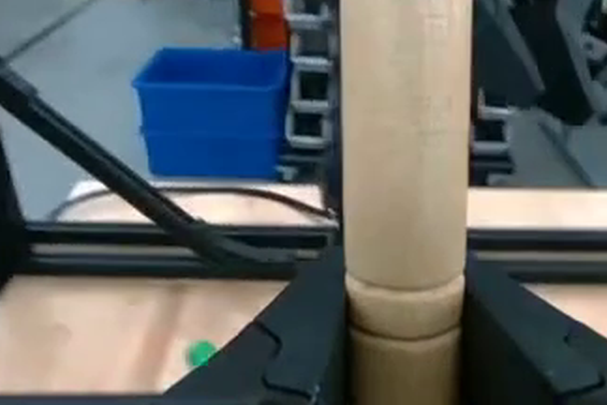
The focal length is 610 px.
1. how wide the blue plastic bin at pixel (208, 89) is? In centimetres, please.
53.2 centimetres
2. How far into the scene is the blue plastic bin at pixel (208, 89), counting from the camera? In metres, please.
2.146 metres
